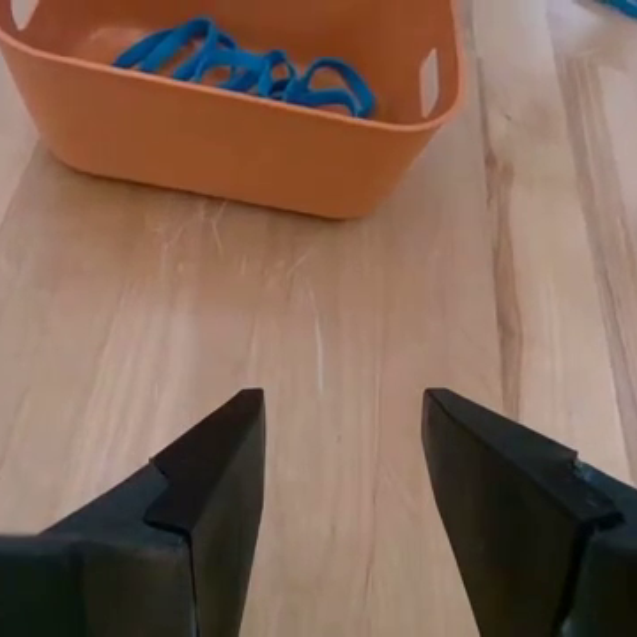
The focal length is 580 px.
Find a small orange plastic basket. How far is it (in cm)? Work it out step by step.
Location: (151, 130)
Endpoints: (29, 108), (455, 108)
Apparent size = 455 - 29 = 426 px
True size ~ 13.7 cm
Depth = focal length * true size / apparent size = 580 * 13.7 / 426 = 18.7 cm
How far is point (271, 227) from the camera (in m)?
0.222
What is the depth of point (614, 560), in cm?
5.3
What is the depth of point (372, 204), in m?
0.210
